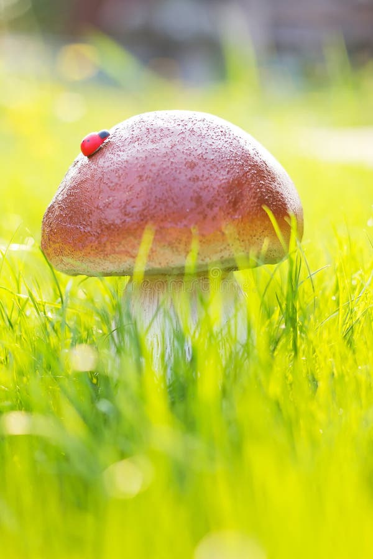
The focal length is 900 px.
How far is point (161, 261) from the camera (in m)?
0.402
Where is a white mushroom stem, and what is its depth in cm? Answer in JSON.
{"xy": [182, 305], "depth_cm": 42.8}
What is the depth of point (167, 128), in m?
0.423
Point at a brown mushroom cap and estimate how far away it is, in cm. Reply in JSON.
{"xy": [170, 198], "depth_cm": 40.2}
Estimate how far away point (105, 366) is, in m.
0.392
